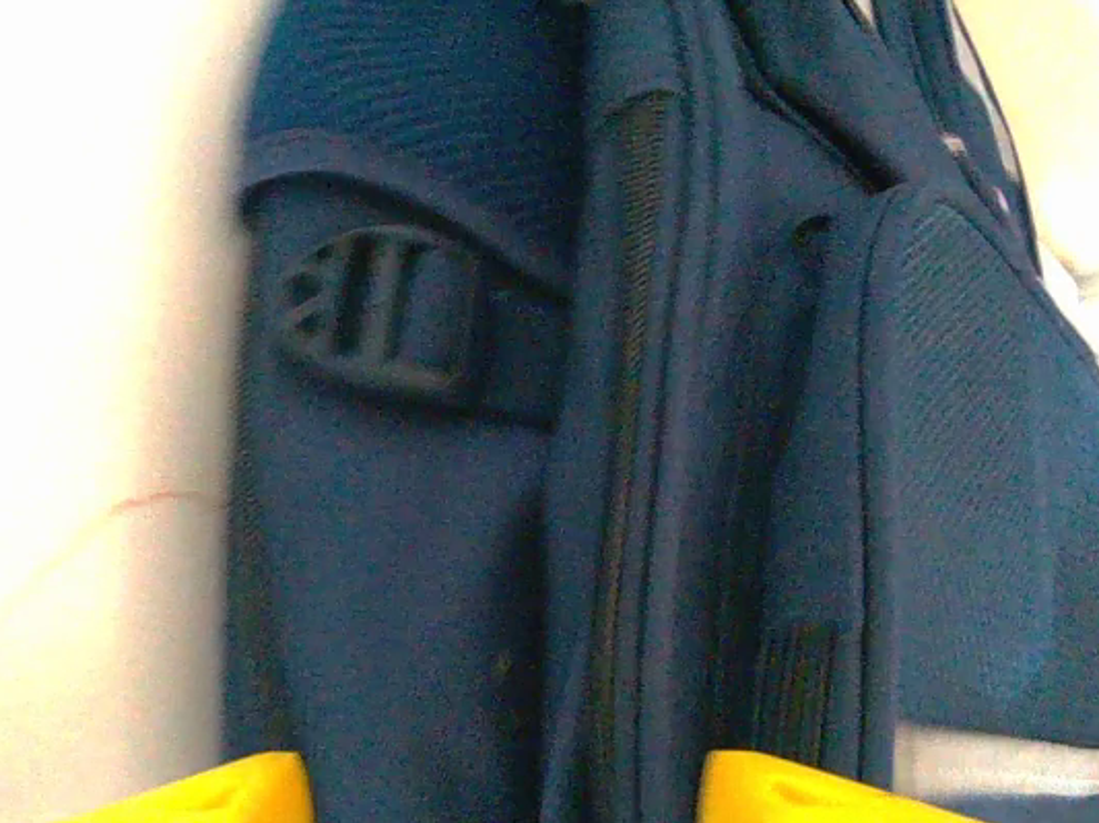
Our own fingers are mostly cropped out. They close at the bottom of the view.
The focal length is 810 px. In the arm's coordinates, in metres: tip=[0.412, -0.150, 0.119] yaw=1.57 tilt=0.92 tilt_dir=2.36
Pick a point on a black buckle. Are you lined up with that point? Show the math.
Black buckle: pixel (372, 320)
Going straight down, the gripper lands at: (179, 721)
Gap right in the picture ≈ 0.020 m
Gap up in the picture ≈ 0.079 m
Picture right, in the arm's axes = (cos(yaw), sin(yaw)) = (cos(1.57), sin(1.57)) = (0.001, 1.000)
Picture up, in the arm's axes = (-sin(yaw), cos(yaw)) = (-1.000, 0.001)
Move = gap right × picture right + gap up × picture up = 0.020 × (0.001, 1.000) + 0.079 × (-1.000, 0.001) = (-0.079, 0.020) m
Goal = tip + move = (0.412, -0.150) + (-0.079, 0.020) = (0.333, -0.130) m
Distance to move = √((-0.079)² + 0.020²) = 0.081 m
Lined up (within 0.02 m)? 0.081 ≥ 0.02, so no
